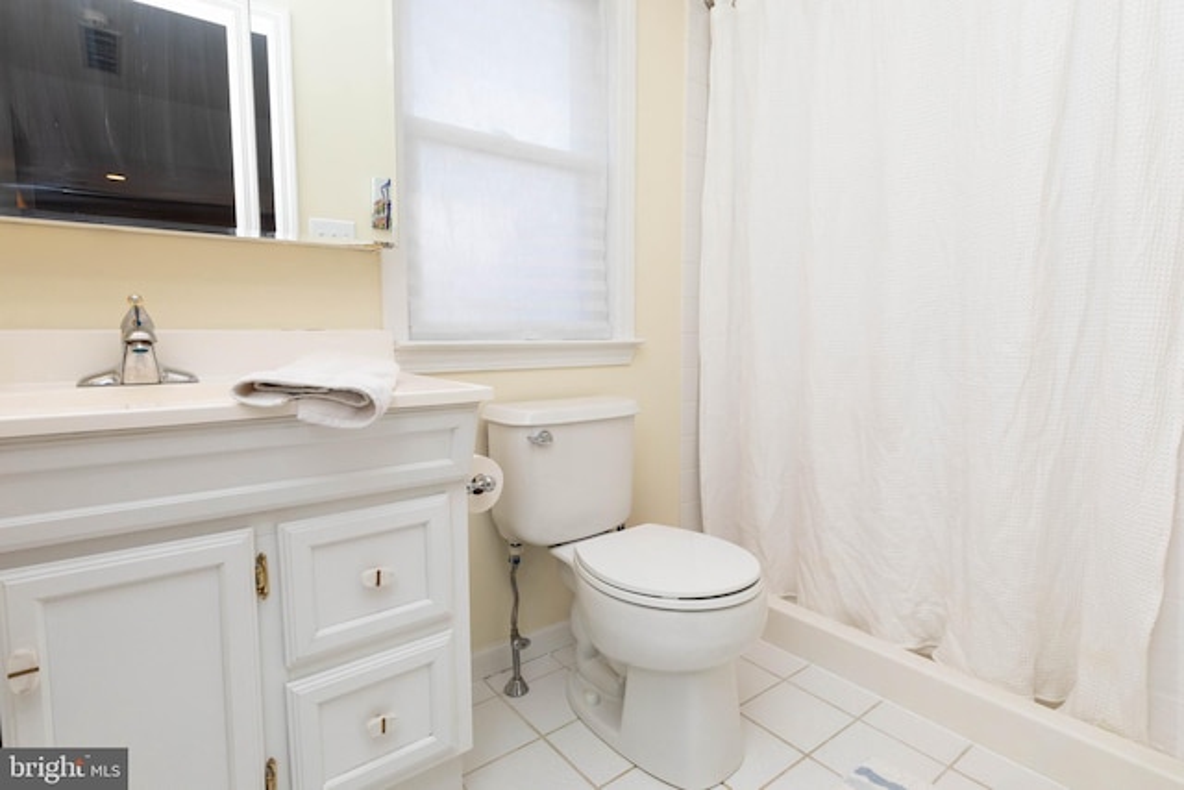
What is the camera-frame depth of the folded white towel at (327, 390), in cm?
82.4
